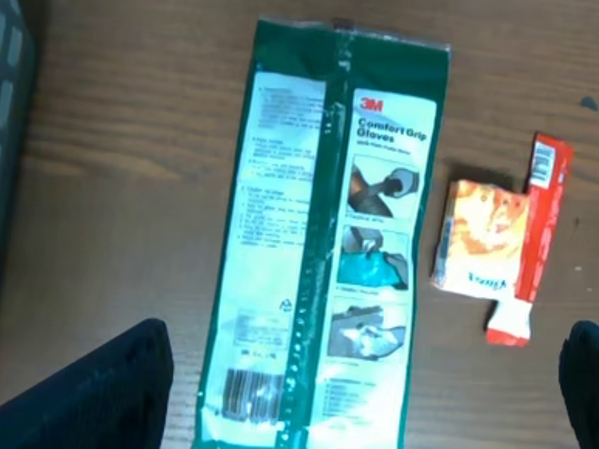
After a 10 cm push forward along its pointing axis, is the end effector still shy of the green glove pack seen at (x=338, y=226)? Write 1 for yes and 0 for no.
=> 1
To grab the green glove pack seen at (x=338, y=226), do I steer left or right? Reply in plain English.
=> Aligning the TCP with the green glove pack seen at (x=338, y=226) requires a shift to the left.
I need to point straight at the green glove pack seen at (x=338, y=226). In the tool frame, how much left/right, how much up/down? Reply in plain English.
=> The alignment correction needed for the green glove pack seen at (x=338, y=226) in the tool frame is 1.6 cm to the left and 10.8 cm down.
